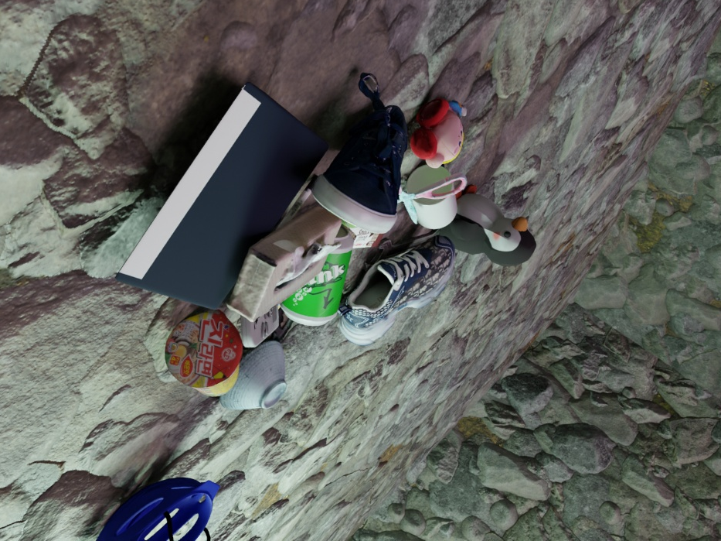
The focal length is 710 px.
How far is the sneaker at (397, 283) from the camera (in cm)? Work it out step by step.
Opposite edges: (339, 328), (454, 247)
Actual size across the line of sight ≈ 25.7 cm
Size in pixels = √((454 - 339)² + (328 - 247)²) = 141 px
Depth = focal length · actual size / size in pixels = 710 · 25.7 / 141 = 129.4 cm
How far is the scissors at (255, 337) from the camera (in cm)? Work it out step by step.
Opposite edges: (206, 394), (285, 317)
Actual size across the line of sight ≈ 17.7 cm
Size in pixels = √((285 - 206)² + (394 - 317)²) = 110 px
Depth = focal length · actual size / size in pixels = 710 · 17.7 / 110 = 114.2 cm
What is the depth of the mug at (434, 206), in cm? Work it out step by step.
Opposite edges: (427, 165), (427, 228)
Actual size across the line of sight ≈ 11.0 cm
Size in pixels = 228 - 165 = 63 px
Depth = focal length · actual size / size in pixels = 710 · 11.0 / 63 = 124.0 cm
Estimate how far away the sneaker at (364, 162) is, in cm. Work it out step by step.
Opposite edges: (397, 106), (345, 223)
Actual size across the line of sight ≈ 15.6 cm
Size in pixels = √((397 - 345)² + (223 - 106)²) = 128 px
Depth = focal length · actual size / size in pixels = 710 · 15.6 / 128 = 86.5 cm
